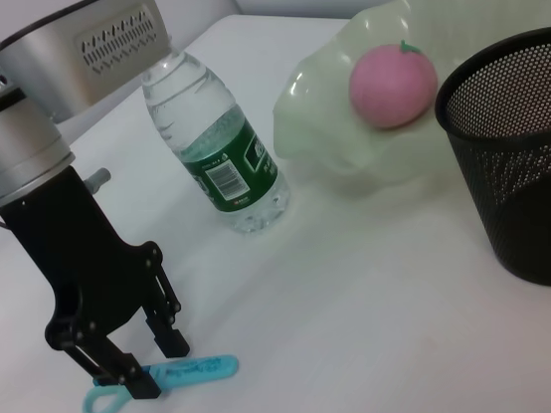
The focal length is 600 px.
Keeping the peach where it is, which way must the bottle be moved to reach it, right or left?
Right
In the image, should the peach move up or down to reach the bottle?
Down
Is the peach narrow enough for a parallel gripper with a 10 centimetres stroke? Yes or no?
Yes
